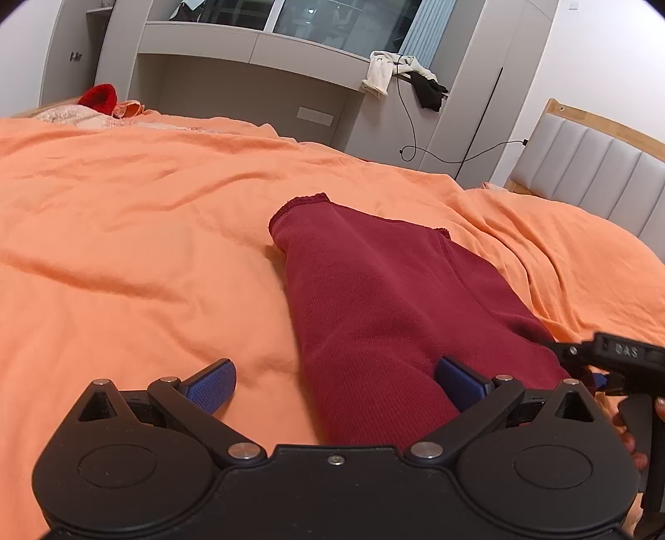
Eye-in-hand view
The dark red knit garment at column 387, row 299 has a depth from the camera of 6.5 in.
The grey padded headboard at column 582, row 166 has a depth from the camera of 37.1 in.
The orange bedcover at column 125, row 249 has a depth from the camera of 7.0 in.
